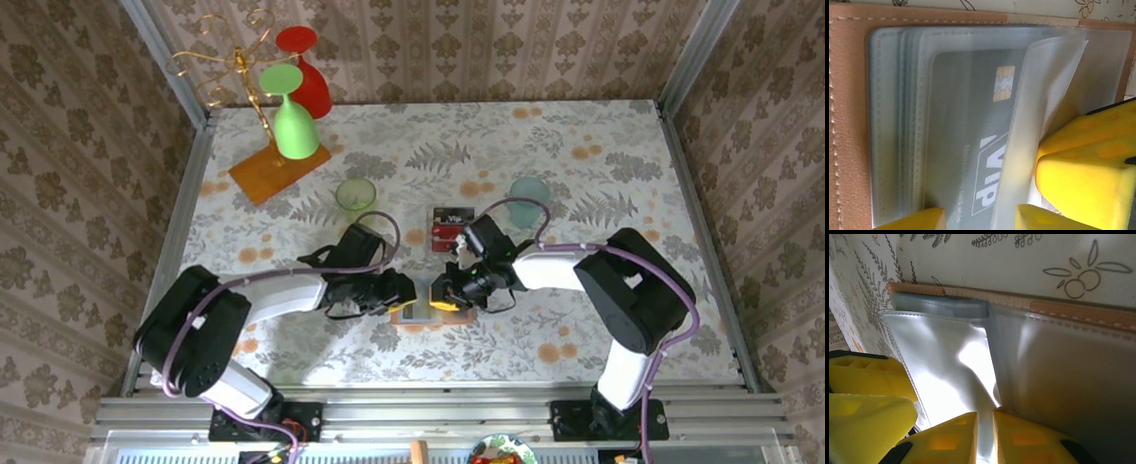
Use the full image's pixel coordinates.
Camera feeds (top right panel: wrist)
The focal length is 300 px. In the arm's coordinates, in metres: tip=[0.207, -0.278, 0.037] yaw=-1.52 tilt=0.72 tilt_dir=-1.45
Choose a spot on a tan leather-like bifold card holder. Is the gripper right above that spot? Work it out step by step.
Tan leather-like bifold card holder: pixel (840, 118)
Where the gripper would land: (955, 200)
Gap right in the picture ≈ -0.029 m
Gap up in the picture ≈ 0.039 m
Picture right, in the arm's axes = (cos(yaw), sin(yaw)) = (cos(-1.52), sin(-1.52)) = (0.051, -0.999)
Picture up, in the arm's axes = (-sin(yaw), cos(yaw)) = (0.999, 0.051)
Move = gap right · picture right + gap up · picture up = -0.029 · (0.051, -0.999) + 0.039 · (0.999, 0.051) = (0.037, 0.031) m
Goal = tip + move = (0.207, -0.278) + (0.037, 0.031) = (0.244, -0.247) m
Length of the move = √(0.037² + 0.031²) = 0.048 m
Lined up (within 0.02 m)? 0.048 ≥ 0.02, so no
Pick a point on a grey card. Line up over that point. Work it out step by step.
Grey card: pixel (972, 118)
Where the gripper would land: (955, 200)
Gap right in the picture ≈ 0.008 m
Gap up in the picture ≈ 0.030 m
Picture right, in the arm's axes = (cos(yaw), sin(yaw)) = (cos(-1.52), sin(-1.52)) = (0.051, -0.999)
Picture up, in the arm's axes = (-sin(yaw), cos(yaw)) = (0.999, 0.051)
Move = gap right · picture right + gap up · picture up = 0.008 · (0.051, -0.999) + 0.030 · (0.999, 0.051) = (0.030, -0.006) m
Goal = tip + move = (0.207, -0.278) + (0.030, -0.006) = (0.237, -0.284) m
Length of the move = √(0.030² + (-0.006)²) = 0.031 m
Lined up before moving (within 0.02 m)? 0.031 ≥ 0.02, so no
